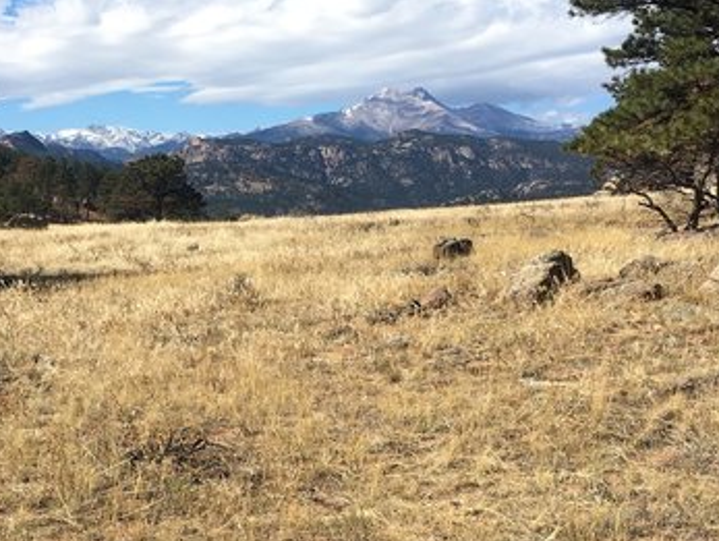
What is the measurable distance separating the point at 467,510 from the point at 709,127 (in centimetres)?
1765

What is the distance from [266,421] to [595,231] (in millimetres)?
17711

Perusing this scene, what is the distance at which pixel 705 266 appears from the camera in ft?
52.0

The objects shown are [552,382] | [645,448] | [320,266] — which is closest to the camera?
[645,448]

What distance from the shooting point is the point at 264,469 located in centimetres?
822

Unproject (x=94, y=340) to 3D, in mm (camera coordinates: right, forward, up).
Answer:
(-4237, 13648, -1124)

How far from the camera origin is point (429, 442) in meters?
8.86

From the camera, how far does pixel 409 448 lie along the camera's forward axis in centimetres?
873

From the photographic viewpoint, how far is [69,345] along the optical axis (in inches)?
527

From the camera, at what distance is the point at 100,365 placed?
11.9 m

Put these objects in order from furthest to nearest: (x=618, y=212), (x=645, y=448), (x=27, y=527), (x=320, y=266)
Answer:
1. (x=618, y=212)
2. (x=320, y=266)
3. (x=645, y=448)
4. (x=27, y=527)

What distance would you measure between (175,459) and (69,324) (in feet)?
25.5

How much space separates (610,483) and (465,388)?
288 cm

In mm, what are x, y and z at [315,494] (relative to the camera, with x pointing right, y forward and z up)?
(-395, 7734, -1988)

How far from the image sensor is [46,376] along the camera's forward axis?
11420 millimetres

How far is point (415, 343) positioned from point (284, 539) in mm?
5962

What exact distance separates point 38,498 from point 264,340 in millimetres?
5999

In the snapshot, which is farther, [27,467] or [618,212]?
[618,212]

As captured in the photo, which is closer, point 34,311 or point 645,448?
point 645,448

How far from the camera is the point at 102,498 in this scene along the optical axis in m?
7.53

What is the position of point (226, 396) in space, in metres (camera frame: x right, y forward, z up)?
(-1.58, 10.26, -1.50)

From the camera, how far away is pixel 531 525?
6.98 meters

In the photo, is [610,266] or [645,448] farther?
[610,266]
